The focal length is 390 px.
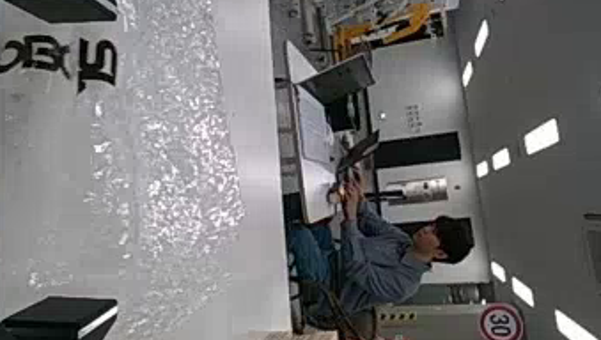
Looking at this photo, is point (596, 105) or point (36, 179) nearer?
point (36, 179)

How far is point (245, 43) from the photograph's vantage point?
1.958 feet

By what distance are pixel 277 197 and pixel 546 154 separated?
17.259 ft

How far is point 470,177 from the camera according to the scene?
351.84 inches

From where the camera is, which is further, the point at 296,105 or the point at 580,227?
the point at 580,227

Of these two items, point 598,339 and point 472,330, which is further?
point 472,330

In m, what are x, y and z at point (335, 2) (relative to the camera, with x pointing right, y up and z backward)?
(0.505, 2.389, -5.389)

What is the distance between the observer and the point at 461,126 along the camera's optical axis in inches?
350.27

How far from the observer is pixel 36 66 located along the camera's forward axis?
0.198 metres

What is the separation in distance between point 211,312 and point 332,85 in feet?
3.516

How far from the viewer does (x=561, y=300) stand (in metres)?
4.941

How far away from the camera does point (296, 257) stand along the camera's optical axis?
6.075 feet

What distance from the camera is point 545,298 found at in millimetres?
5555

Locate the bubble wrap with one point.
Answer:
(176,142)

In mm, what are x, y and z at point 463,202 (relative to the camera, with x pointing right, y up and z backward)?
(3821, -764, -9010)

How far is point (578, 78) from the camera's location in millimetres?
3709

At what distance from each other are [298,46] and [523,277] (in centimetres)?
550.2

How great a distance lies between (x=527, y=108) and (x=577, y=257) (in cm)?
214.8
